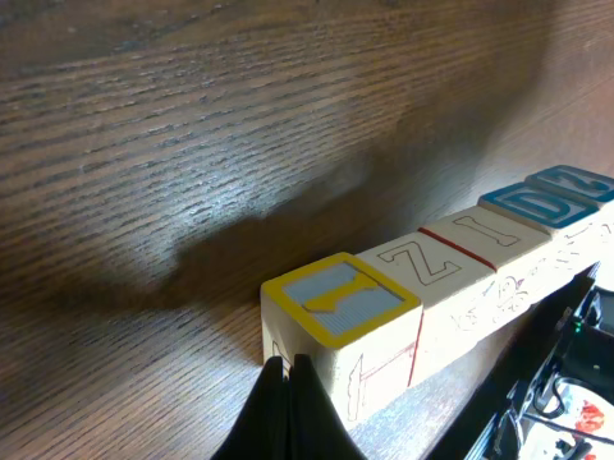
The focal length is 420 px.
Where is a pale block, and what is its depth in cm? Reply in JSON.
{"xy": [340, 313], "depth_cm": 9.3}
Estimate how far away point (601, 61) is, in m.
0.259
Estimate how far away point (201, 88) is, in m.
0.075
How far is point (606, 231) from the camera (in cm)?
15.4
